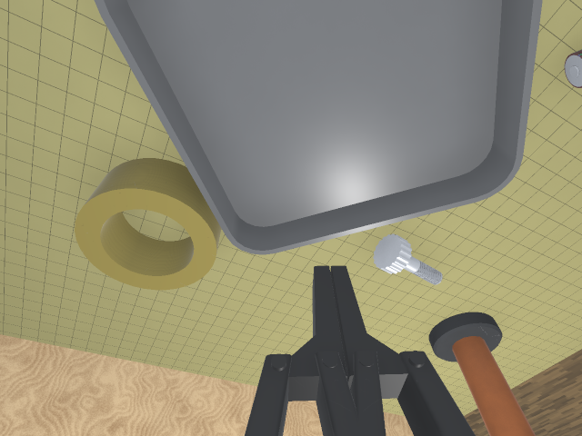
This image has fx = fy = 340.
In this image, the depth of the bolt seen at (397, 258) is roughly 33.1 cm.
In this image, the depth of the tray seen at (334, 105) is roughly 27.0 cm.
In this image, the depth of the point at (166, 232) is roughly 34.6 cm.
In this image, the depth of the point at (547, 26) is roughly 24.5 cm.
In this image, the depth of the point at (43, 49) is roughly 24.1 cm.
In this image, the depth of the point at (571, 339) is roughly 49.8 cm.
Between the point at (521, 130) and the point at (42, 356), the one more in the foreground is the point at (521, 130).
